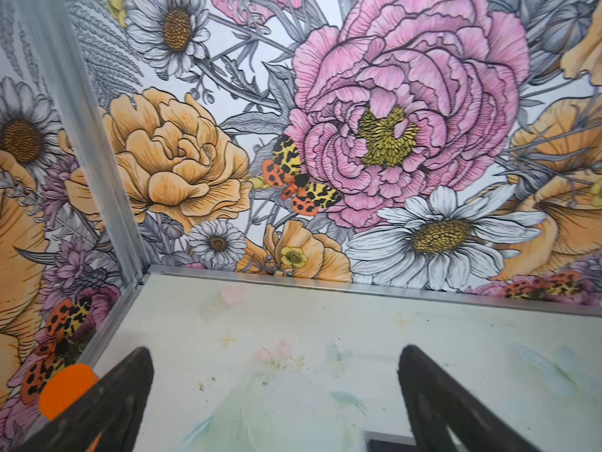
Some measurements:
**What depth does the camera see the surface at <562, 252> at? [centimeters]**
54.2 centimeters

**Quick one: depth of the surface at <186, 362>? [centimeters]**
40.8 centimeters

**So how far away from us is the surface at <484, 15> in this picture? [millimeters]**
333 millimeters

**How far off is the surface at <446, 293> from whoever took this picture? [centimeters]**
59.7 centimeters

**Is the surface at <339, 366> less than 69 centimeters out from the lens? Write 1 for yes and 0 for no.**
1

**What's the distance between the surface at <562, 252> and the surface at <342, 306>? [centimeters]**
43.0 centimeters

